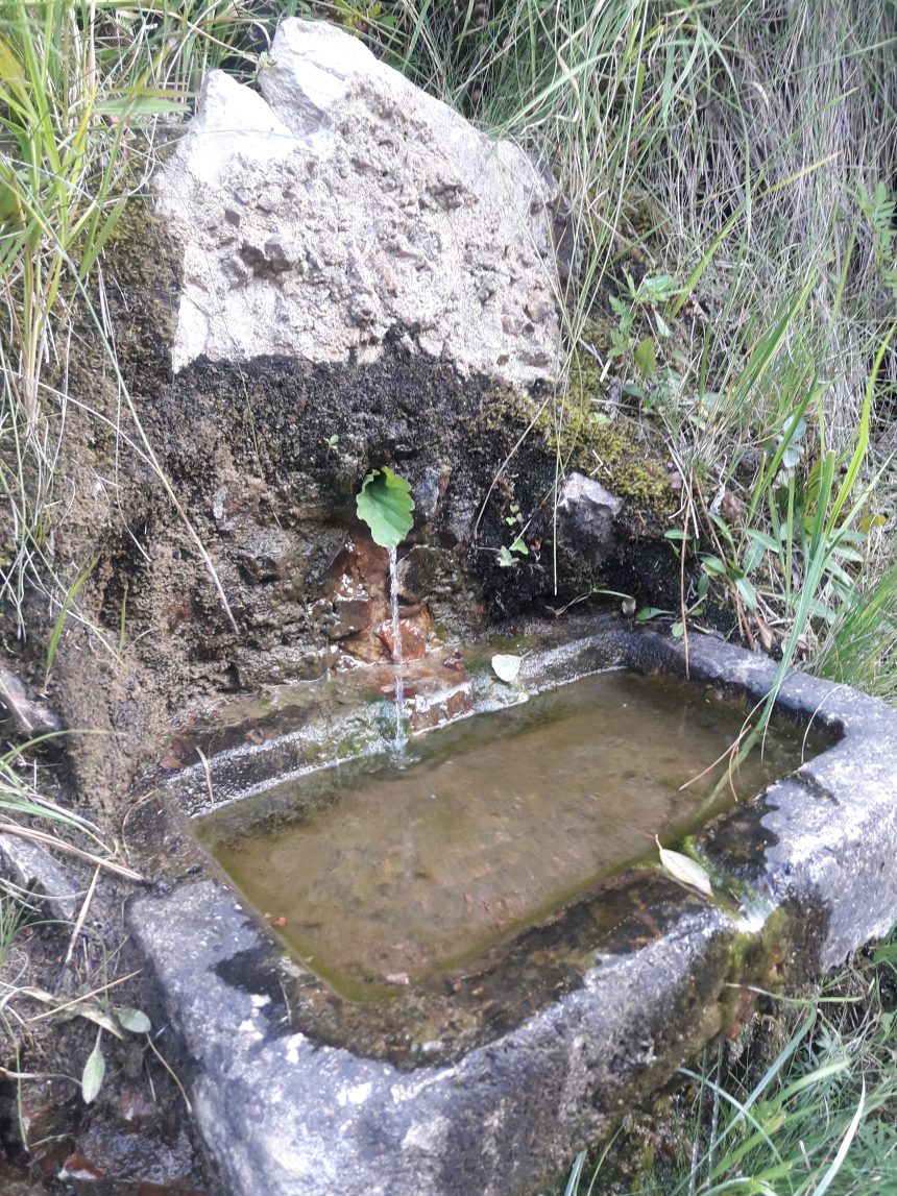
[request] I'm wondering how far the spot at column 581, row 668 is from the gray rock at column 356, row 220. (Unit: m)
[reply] Approximately 0.60 m.
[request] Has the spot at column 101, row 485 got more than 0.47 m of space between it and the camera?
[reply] Yes.
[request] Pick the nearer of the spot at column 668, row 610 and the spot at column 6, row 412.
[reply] The spot at column 6, row 412.
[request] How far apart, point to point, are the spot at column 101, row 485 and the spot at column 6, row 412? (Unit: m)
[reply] Approximately 0.11 m.
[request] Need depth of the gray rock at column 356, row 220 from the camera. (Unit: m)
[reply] Approximately 1.26 m.
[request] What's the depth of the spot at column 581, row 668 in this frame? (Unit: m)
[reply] Approximately 1.43 m.
